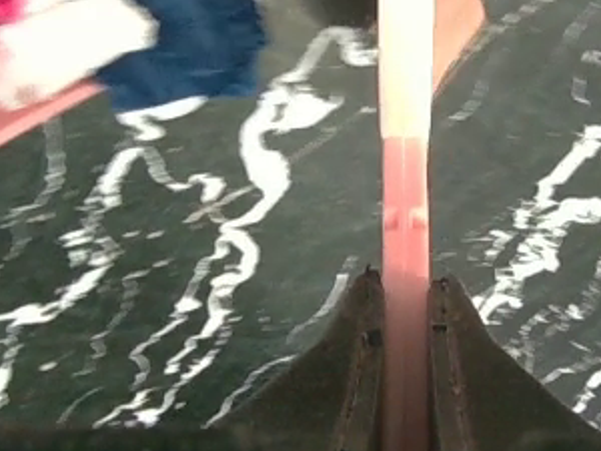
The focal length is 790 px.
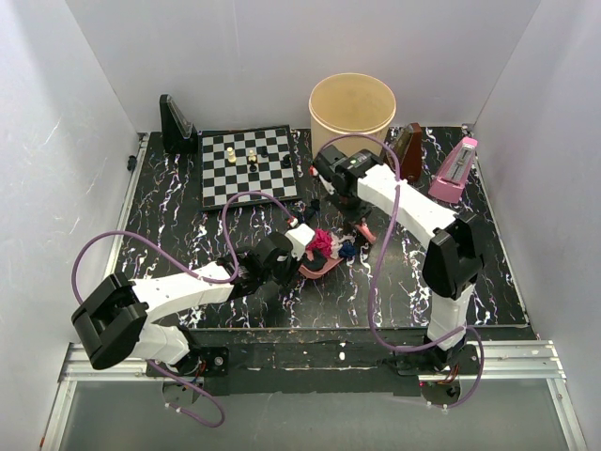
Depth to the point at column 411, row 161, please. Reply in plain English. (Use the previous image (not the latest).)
Depth: 13.9 cm.
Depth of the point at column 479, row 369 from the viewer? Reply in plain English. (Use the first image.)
9.6 cm or so.
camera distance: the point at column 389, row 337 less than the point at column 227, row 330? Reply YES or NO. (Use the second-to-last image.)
YES.
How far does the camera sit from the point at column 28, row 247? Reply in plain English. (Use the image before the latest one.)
About 28.7 cm.
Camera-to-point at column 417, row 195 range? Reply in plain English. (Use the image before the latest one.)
13.8 cm.
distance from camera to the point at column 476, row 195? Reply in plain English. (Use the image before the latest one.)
Approximately 31.0 cm.
